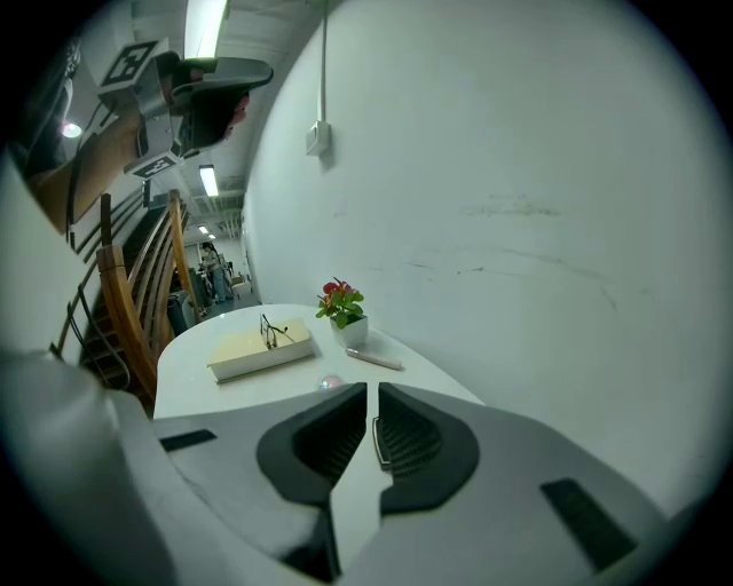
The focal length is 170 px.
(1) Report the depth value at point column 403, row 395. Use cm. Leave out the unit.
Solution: 8.3
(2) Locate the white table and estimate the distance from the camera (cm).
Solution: column 230, row 397, 23.8 cm
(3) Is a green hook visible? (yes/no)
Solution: No.
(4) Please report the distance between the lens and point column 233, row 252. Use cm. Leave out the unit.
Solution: 387.7
